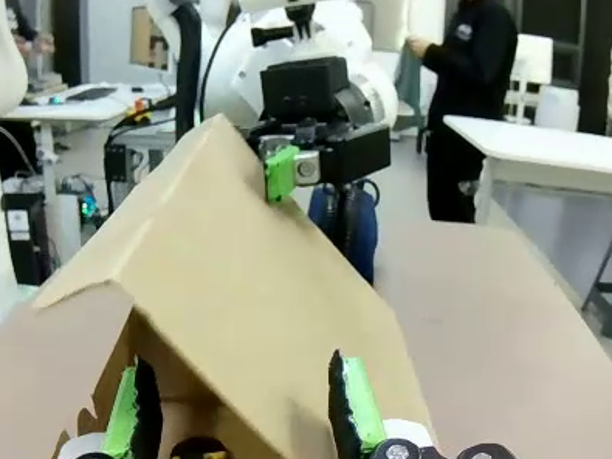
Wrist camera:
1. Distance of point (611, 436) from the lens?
around 39.1 centimetres
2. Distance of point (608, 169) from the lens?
around 143.6 centimetres
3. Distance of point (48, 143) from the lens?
around 212.0 centimetres
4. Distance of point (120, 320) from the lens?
around 52.2 centimetres
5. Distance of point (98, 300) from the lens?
around 55.3 centimetres
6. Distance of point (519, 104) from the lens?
around 464.0 centimetres
